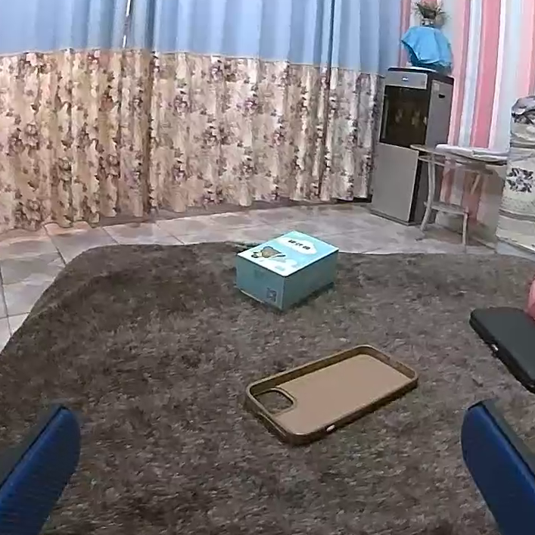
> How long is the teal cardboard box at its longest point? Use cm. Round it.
13
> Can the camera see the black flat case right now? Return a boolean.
true
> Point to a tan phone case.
(333, 393)
